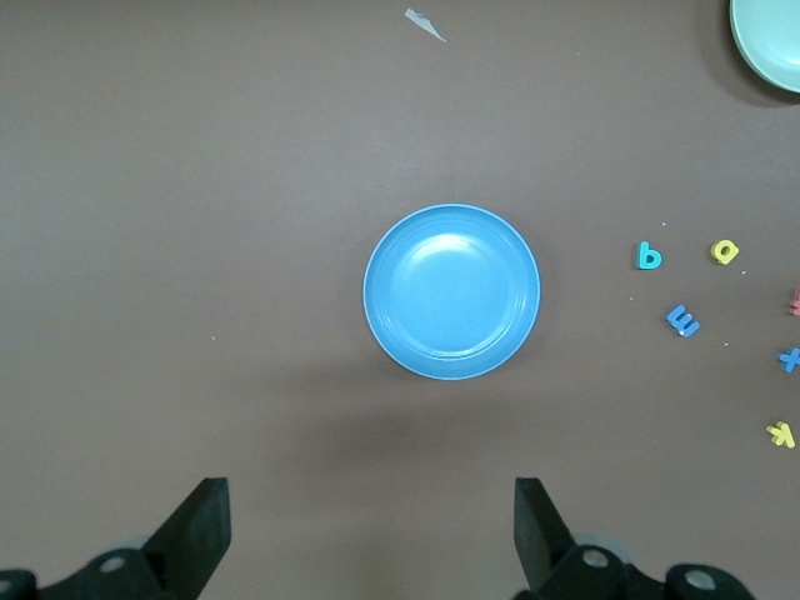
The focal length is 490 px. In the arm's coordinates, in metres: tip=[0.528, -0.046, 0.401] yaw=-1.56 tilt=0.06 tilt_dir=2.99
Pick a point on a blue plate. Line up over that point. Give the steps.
Blue plate: at (451, 280)
Spot straight below the gripper: (398, 309)
Offset right in the picture ~ 0.061 m
Offset up in the picture ~ 0.031 m
Picture right, in the arm's axes = (cos(yaw), sin(yaw)) = (cos(-1.56), sin(-1.56)) = (0.011, -1.000)
Picture up, in the arm's axes = (-sin(yaw), cos(yaw)) = (1.000, 0.011)
Move = offset right * picture right + offset up * picture up = 0.061 * (0.011, -1.000) + 0.031 * (1.000, 0.011) = (0.032, -0.061) m
New position = tip + move = (0.528, -0.046) + (0.032, -0.061) = (0.560, -0.107) m
Length of the move = sqrt(0.032**2 + (-0.061)**2) = 0.069 m
Lined up to begin with (within 0.02 m)? 0.069 >= 0.02, so no
